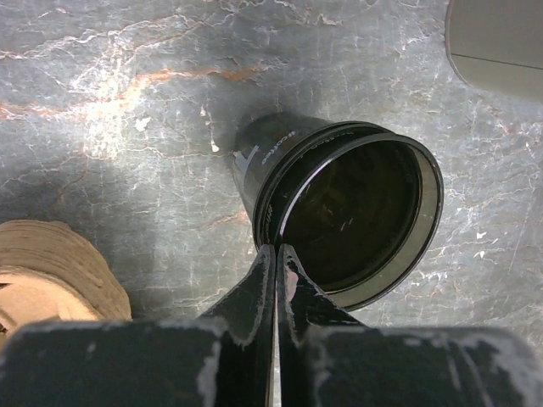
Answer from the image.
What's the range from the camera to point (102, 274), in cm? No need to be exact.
Approximately 21cm.
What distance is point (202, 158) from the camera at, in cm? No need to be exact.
Approximately 25cm.
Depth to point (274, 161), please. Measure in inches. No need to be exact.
Approximately 6in.
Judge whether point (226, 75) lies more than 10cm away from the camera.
Yes.
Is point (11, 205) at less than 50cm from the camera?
Yes.
